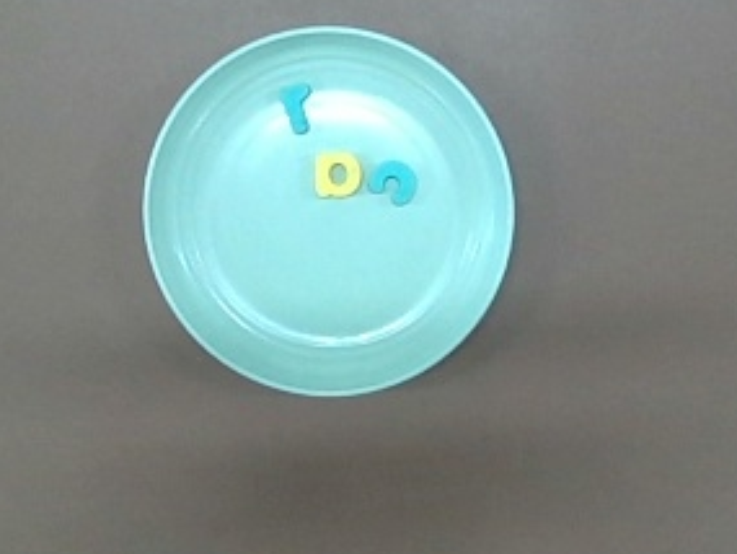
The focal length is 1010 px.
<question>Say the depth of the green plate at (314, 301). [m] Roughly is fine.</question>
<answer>I'd estimate 0.56 metres.</answer>
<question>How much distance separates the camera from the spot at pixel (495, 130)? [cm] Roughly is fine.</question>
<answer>Maybe 55 centimetres.</answer>
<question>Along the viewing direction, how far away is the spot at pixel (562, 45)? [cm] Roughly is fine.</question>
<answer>54 centimetres or so.</answer>
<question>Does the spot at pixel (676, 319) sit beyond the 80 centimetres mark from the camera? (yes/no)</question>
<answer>no</answer>
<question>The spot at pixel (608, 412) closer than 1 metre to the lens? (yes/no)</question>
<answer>yes</answer>
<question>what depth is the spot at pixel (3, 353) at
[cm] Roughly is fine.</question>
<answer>Depth: 58 centimetres.</answer>
